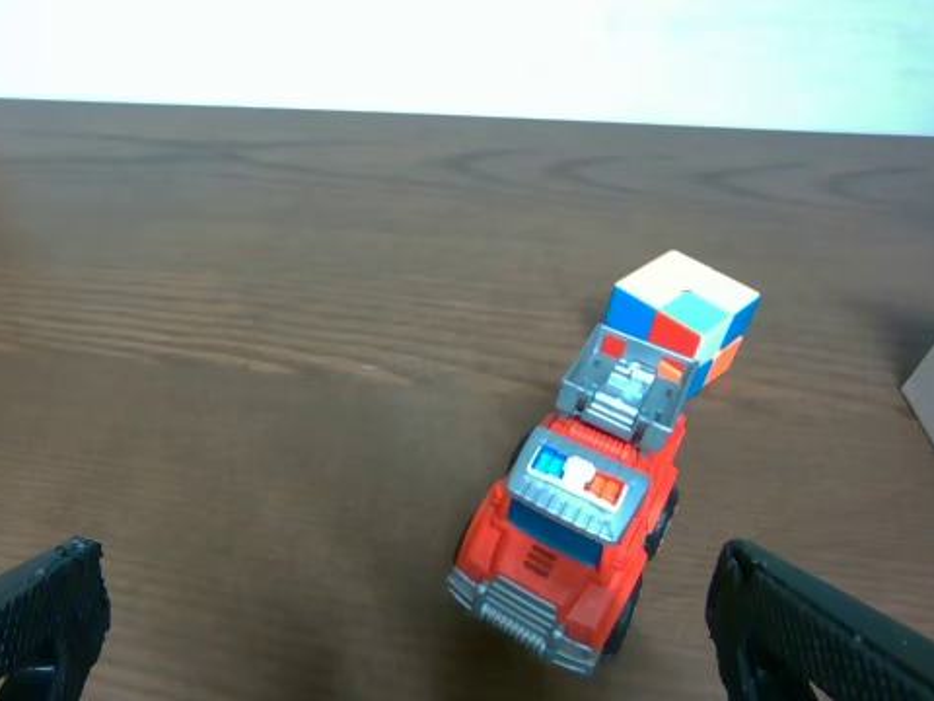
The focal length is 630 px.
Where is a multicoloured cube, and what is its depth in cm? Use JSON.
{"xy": [680, 304], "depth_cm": 29.4}
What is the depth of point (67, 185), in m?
0.495
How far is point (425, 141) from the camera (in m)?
0.544
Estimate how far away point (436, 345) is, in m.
0.349
